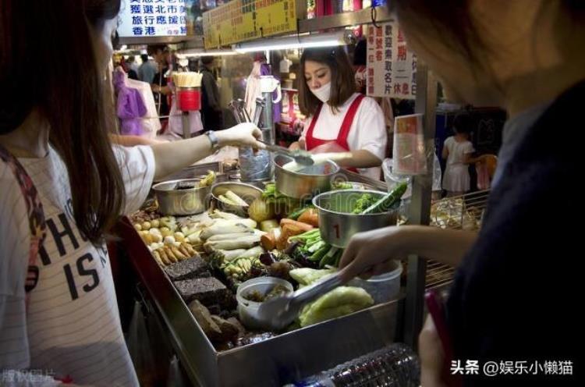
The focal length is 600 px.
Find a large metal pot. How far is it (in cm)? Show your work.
Pixel: (343, 217)
Edge pixels: (319, 217), (397, 214)
Span in pixels = √((397 − 319)² + (217 − 214)²) = 78 px
Physical span ≈ 21.6 cm
Distance = focal length × physical span ÷ span in pixels = 600 × 21.6 ÷ 78 = 166.2 cm
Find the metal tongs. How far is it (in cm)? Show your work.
Pixel: (293, 303)
Edge pixels: (260, 321), (339, 276)
Span in pixels = √((339 − 260)² + (321 − 276)²) = 91 px
Physical span ≈ 19.3 cm
Distance = focal length × physical span ÷ span in pixels = 600 × 19.3 ÷ 91 = 127.3 cm
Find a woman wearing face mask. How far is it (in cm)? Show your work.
Pixel: (339, 112)
Edge pixels: (310, 48), (372, 178)
Span in pixels = √((372 − 310)² + (178 − 48)²) = 144 px
Physical span ≈ 69.1 cm
Distance = focal length × physical span ÷ span in pixels = 600 × 69.1 ÷ 144 = 287.9 cm
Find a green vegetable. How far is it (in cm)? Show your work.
Pixel: (335, 305)
Edge pixels: (299, 317), (369, 294)
Span in pixels = √((369 − 299)² + (317 − 294)²) = 74 px
Physical span ≈ 19.5 cm
Distance = focal length × physical span ÷ span in pixels = 600 × 19.5 ÷ 74 = 158.1 cm
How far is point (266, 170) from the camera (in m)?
2.761
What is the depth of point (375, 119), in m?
2.823
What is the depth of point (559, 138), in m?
0.803
